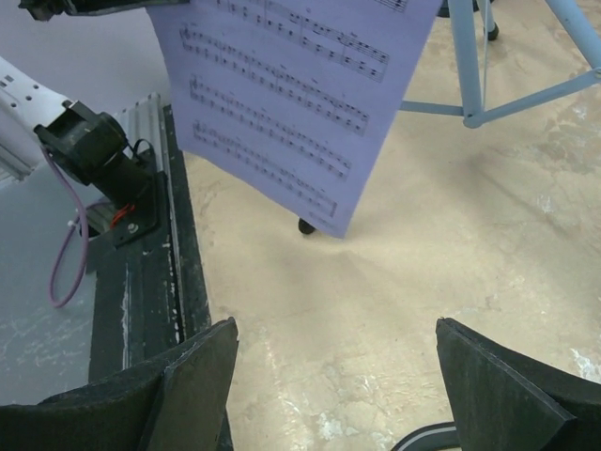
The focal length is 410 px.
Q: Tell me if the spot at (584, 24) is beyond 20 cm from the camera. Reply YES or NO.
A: YES
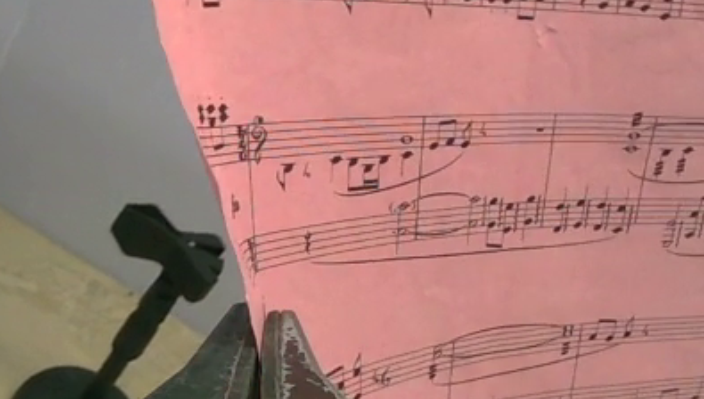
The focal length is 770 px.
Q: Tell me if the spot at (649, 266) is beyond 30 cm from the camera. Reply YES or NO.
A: NO
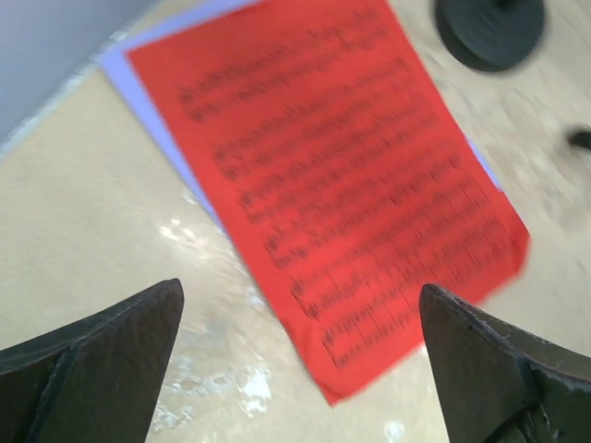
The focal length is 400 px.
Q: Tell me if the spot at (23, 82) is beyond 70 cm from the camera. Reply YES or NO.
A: NO
